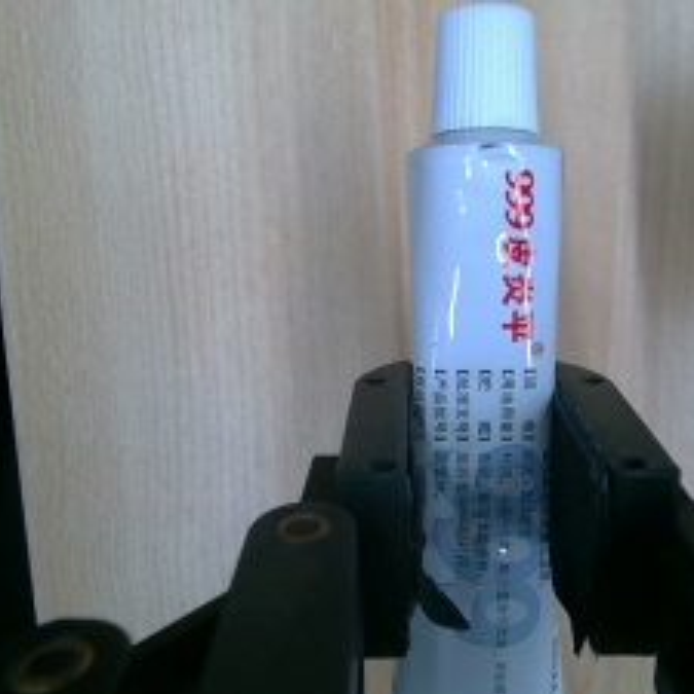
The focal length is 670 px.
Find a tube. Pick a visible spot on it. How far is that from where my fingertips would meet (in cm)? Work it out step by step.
Where the fingertips would meet: at (477, 409), depth ~ 11.2 cm
Tube: at (476, 683), depth ~ 9.0 cm
Forward = object depth - fingertip depth = 9.0 - 11.2 = -2.2 cm
Right of the fingertips ~ -0.2 cm
Down from the fingertips ~ 3.5 cm
Straight-line distance = sqrt(forward**2 + right**2 + down**2) = sqrt((-2.2)**2 + (-0.2)**2 + 3.5**2) = 4.1 cm
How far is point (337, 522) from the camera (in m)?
0.071
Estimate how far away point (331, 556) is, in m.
0.065
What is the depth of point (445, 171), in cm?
8.7
